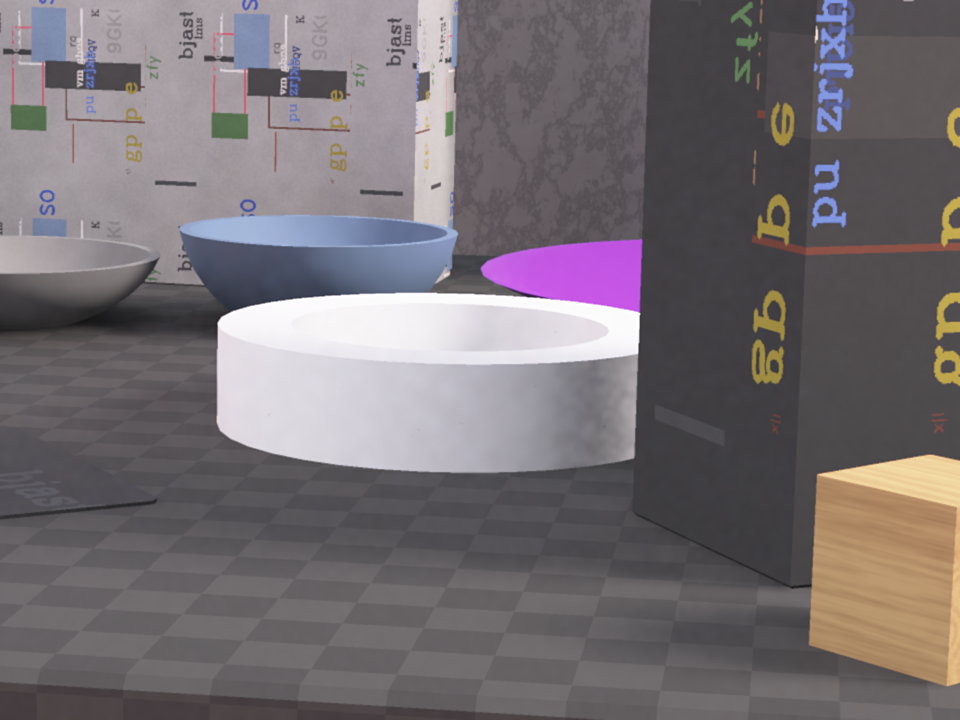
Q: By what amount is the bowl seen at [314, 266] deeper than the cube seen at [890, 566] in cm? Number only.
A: 30.3
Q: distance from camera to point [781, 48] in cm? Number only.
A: 44.6
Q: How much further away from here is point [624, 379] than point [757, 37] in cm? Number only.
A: 10.5
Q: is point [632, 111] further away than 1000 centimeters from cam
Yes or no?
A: No
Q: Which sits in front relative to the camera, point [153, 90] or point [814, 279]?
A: point [814, 279]
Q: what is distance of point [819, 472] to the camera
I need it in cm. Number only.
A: 45.0
